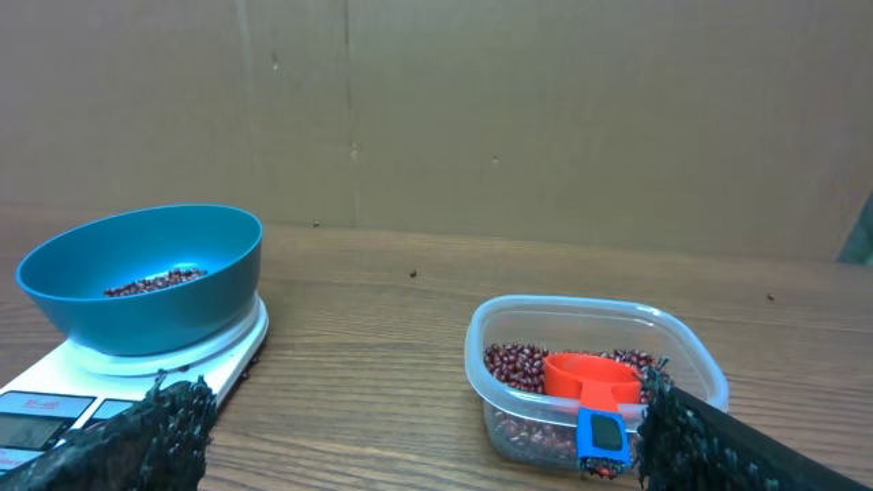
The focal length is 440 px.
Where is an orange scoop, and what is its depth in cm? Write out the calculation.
Location: (592, 383)
Opposite edges: (544, 374), (638, 390)
Span in pixels = √((638 - 544)² + (390 - 374)²) = 95 px
Actual span ≈ 6.2 cm
Distance = focal length × actual span / span in pixels = 440 × 6.2 / 95 = 28.7 cm
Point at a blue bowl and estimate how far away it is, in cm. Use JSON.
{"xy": [134, 244], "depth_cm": 40.8}
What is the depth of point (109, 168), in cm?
66.1
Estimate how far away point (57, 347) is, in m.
0.355
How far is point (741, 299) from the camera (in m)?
0.497
